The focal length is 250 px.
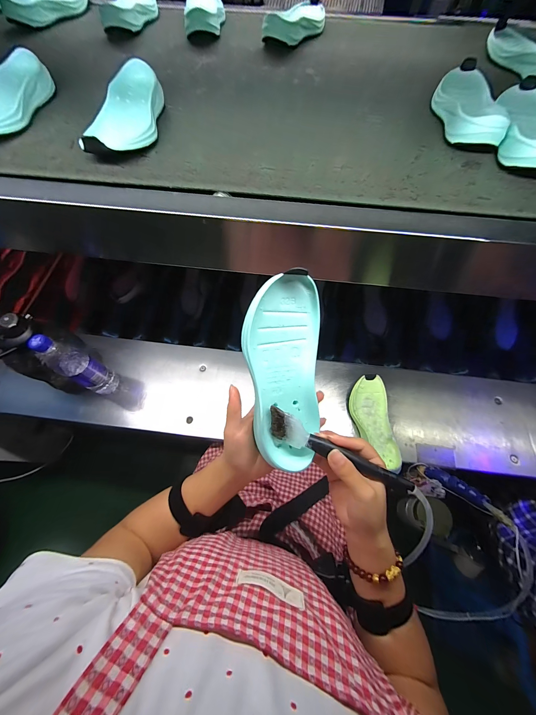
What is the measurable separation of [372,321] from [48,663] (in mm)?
842

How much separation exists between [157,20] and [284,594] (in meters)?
1.161

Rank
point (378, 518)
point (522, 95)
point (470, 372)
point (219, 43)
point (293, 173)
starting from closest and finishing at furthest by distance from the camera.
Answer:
point (378, 518), point (293, 173), point (522, 95), point (219, 43), point (470, 372)

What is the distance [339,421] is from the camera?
2.188 feet

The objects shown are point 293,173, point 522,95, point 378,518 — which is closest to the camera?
point 378,518

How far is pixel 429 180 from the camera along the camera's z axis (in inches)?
14.47

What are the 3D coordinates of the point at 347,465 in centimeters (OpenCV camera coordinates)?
(8.3, 11.3, 26.7)

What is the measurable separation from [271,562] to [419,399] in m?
0.563

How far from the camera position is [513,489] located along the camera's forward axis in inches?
31.29

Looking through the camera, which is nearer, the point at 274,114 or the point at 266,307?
the point at 266,307

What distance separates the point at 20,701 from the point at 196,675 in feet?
0.296

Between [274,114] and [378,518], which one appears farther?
[274,114]

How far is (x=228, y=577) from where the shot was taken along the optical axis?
0.799ft

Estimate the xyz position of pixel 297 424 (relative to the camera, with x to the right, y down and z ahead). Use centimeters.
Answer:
(3.2, 7.4, 28.1)

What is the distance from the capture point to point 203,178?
361 millimetres

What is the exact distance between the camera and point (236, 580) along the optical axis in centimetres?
24.0

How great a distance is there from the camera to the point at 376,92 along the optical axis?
47.6 cm

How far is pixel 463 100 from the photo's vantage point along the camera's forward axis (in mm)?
437

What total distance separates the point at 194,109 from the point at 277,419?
21.70 inches

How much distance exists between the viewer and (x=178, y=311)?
808 millimetres

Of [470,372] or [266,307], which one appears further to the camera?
[470,372]

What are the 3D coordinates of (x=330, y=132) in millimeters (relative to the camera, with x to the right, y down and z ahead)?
(103, -374, 423)

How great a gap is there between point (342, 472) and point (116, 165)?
20.26 inches
